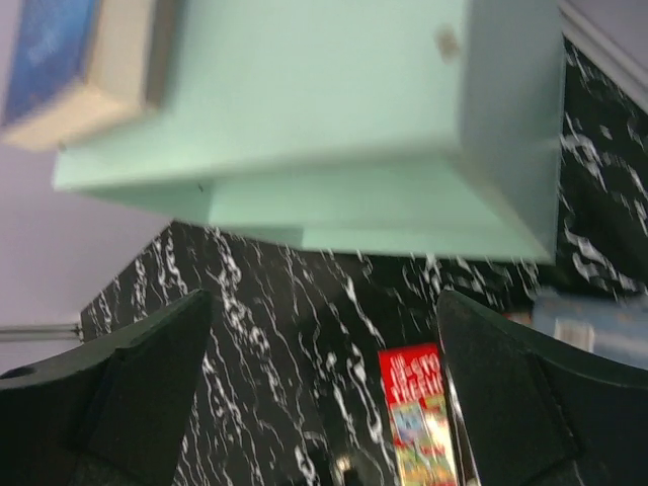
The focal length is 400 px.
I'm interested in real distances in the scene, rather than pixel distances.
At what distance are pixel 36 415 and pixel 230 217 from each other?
384 mm

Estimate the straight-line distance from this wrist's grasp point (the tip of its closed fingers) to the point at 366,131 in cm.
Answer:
6.8

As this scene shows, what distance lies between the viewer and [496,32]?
0.177m

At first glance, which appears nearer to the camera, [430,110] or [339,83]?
[430,110]

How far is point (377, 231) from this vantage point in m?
0.538

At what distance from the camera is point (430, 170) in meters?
0.308

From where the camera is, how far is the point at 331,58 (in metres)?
0.174

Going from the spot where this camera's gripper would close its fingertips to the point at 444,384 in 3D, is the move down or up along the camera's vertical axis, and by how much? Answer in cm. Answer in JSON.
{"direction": "down", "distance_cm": 13.4}

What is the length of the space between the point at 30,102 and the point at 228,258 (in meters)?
0.476

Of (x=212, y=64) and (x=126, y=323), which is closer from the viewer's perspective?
(x=212, y=64)

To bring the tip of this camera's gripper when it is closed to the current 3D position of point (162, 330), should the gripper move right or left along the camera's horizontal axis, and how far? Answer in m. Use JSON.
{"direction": "left", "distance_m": 0.042}

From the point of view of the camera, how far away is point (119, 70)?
218 mm

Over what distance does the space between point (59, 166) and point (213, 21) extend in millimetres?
200

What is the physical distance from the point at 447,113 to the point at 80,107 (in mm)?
209

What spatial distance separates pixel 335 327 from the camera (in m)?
0.558

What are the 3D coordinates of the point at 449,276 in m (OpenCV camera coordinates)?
(0.146, 0.036, 0.478)

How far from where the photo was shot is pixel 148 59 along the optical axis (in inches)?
9.17

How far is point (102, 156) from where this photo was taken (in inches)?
11.39

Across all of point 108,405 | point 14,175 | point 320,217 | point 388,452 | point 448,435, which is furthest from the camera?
point 14,175

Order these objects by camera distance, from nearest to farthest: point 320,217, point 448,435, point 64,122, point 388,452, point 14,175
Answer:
point 64,122, point 320,217, point 448,435, point 388,452, point 14,175

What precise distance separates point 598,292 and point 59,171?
1.679 ft

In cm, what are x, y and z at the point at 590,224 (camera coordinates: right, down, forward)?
(27.0, -2.4, 40.4)

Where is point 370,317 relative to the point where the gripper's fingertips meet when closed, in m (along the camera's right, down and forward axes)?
(0.058, 0.074, 0.381)

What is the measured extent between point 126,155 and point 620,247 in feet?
1.465

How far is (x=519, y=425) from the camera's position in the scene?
0.085m

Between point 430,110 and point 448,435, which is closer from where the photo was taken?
point 430,110

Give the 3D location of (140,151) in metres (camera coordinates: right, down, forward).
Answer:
(-0.123, -0.063, 0.259)
